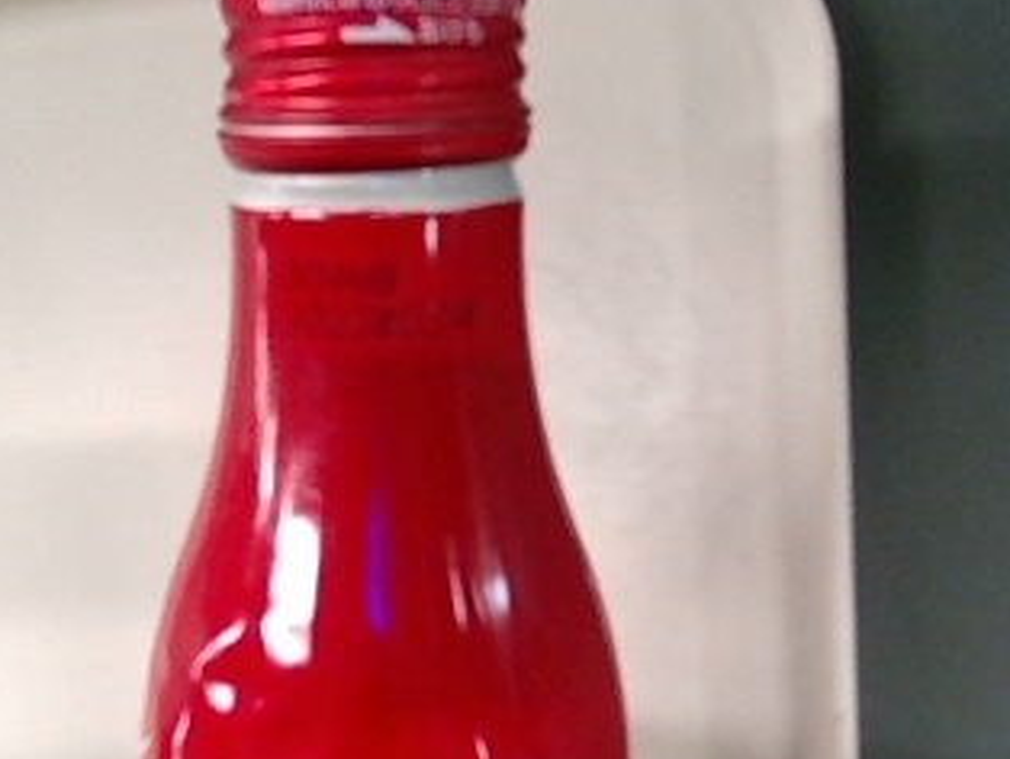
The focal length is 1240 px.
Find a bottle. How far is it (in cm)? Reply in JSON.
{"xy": [387, 725], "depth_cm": 11.3}
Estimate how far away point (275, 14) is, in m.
0.11
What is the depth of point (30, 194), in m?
0.25
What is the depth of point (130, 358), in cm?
24.5
